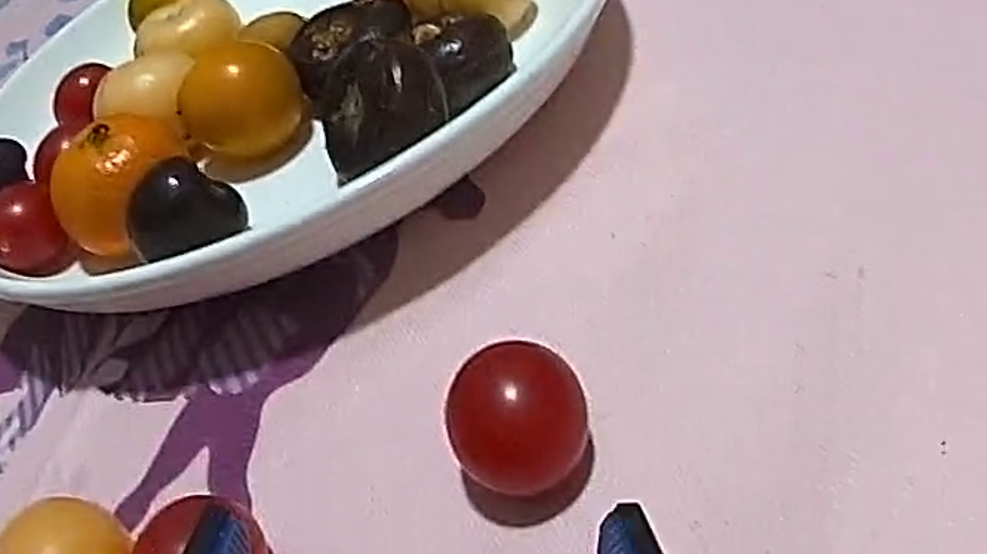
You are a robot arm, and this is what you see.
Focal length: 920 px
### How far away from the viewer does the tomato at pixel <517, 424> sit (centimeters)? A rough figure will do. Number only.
17

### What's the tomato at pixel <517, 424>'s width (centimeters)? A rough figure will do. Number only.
3

